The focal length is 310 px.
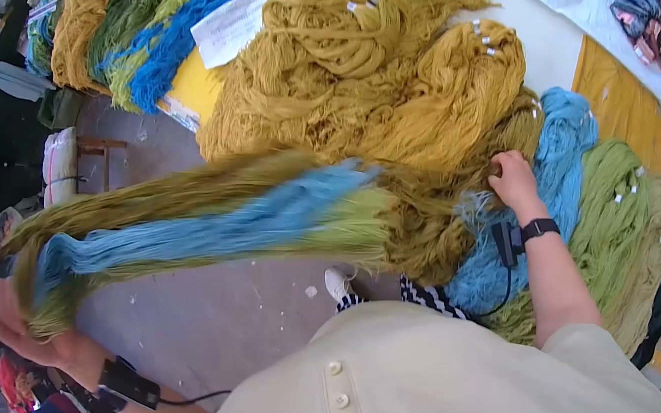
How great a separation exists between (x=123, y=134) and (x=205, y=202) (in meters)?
1.557

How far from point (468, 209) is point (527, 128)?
217mm

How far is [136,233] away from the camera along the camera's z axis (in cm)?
24.0

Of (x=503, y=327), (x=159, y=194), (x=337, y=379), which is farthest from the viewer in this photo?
(x=503, y=327)

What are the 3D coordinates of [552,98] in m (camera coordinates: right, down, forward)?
(0.456, -0.231, 0.494)

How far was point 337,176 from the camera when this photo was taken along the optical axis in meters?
0.387

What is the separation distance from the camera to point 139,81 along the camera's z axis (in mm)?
658

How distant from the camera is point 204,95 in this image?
695 mm

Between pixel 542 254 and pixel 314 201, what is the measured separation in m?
0.319

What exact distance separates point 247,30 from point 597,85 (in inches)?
35.71

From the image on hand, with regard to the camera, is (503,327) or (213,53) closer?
(503,327)

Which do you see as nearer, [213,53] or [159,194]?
[159,194]

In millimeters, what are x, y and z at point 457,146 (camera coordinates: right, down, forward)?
(230, -112, 523)

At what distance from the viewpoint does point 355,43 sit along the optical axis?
1.590ft

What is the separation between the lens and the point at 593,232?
0.441 metres

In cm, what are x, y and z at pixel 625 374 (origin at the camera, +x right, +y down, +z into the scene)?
(20.6, 12.9, 11.8)

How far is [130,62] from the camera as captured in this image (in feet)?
2.181

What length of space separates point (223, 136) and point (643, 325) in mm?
1121

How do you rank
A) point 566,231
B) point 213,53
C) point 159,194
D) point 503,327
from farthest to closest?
point 213,53 > point 503,327 > point 566,231 > point 159,194

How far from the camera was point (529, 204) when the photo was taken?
399 millimetres

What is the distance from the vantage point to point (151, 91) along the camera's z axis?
67.2 centimetres

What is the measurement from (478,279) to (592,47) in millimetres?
702
